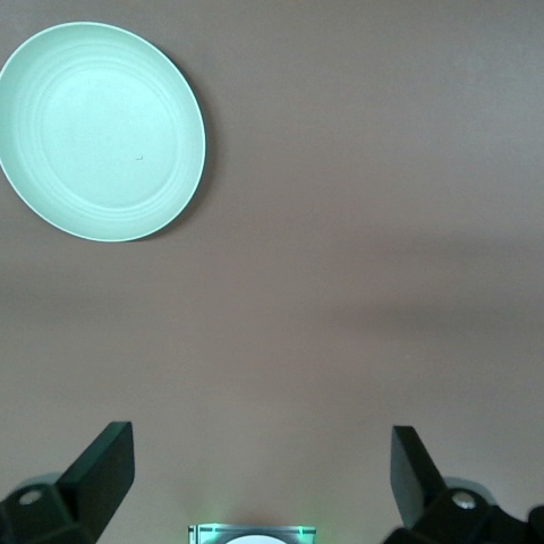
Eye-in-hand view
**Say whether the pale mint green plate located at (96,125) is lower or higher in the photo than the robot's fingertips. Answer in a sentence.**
The pale mint green plate located at (96,125) is higher in the photo.

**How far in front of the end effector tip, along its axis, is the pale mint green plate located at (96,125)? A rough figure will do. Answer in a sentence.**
Depth-wise, along the approach, the pale mint green plate lies in front of the fingers by 346 mm.

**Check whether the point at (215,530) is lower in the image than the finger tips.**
Yes.

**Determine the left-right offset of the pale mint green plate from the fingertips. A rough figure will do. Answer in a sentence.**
With respect to the gripper tips, the lateral displacement of the pale mint green plate is 206 mm to the left.

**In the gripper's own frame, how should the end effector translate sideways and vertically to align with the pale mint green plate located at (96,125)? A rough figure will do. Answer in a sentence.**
Aligning the claw with the pale mint green plate located at (96,125) in gripper coordinates takes 206 mm to the left and 186 mm up.

